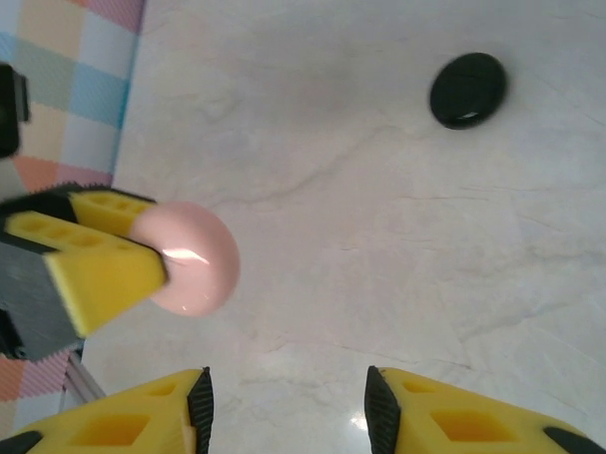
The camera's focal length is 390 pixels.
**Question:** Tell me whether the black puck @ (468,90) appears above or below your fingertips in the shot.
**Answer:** Above

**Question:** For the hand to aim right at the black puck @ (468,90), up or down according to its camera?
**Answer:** Up

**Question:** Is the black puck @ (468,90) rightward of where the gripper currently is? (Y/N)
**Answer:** Y

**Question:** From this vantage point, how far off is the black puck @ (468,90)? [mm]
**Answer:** ~252 mm

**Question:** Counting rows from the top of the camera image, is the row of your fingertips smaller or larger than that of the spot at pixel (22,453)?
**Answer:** Smaller

